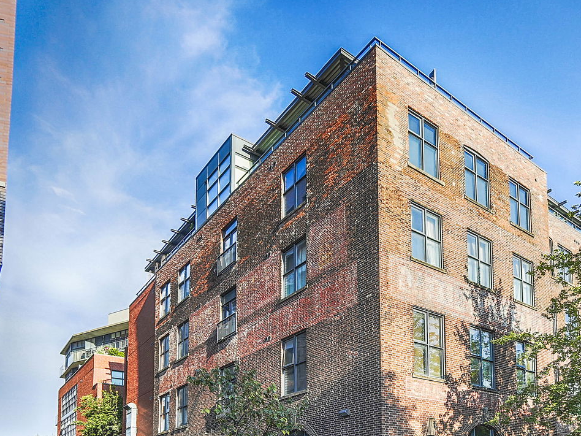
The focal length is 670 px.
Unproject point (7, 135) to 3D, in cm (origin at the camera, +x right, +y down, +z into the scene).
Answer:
(-603, -175, 1498)

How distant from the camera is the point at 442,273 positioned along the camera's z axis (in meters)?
22.3

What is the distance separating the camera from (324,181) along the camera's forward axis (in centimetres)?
2377

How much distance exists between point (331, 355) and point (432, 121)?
9.01m

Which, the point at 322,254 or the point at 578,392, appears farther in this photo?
the point at 322,254

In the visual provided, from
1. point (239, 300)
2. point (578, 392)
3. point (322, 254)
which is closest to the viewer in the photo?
point (578, 392)

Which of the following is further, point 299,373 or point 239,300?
point 239,300

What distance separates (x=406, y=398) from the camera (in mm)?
19526

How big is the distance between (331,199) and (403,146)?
10.1ft

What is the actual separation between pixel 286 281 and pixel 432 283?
5.94 meters

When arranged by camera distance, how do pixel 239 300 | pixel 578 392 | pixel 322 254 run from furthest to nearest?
pixel 239 300
pixel 322 254
pixel 578 392

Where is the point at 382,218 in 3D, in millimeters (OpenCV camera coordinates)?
(2819, -1, 20522)

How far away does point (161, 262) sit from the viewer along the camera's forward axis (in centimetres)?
4351

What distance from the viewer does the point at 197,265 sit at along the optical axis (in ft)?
113

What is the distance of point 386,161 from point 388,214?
175 centimetres

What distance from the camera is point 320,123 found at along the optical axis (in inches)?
979

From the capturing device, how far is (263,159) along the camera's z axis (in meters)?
28.9

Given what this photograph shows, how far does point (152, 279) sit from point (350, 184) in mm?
23896

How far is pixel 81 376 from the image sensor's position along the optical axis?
5761 centimetres

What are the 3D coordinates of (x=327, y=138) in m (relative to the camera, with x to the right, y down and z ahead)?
(1.35, -2.84, 24.20)

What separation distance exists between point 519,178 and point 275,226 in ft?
34.4

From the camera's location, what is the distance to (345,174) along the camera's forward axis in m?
22.6

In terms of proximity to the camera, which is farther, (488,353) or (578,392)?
(488,353)
